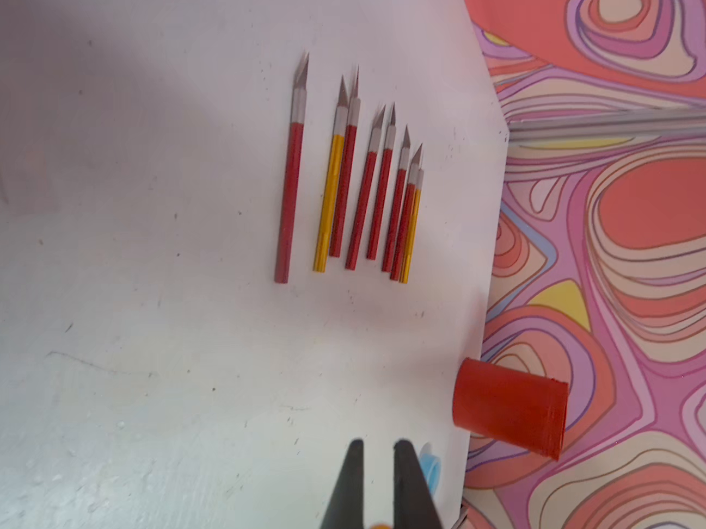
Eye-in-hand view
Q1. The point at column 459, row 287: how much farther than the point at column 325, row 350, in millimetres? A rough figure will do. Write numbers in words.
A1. two hundred fifty-eight millimetres

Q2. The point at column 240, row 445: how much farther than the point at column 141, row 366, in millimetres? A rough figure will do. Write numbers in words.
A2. fifty millimetres

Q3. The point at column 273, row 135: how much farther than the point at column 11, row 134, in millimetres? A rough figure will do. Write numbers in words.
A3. ninety-two millimetres

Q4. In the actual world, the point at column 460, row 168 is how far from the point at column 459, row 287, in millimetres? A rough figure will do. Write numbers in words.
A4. one hundred sixty-four millimetres

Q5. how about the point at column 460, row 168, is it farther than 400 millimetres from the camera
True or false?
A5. true

